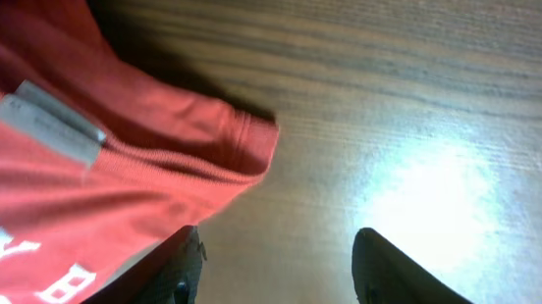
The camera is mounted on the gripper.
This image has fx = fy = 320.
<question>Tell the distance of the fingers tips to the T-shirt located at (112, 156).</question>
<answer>Around 9.2 cm</answer>
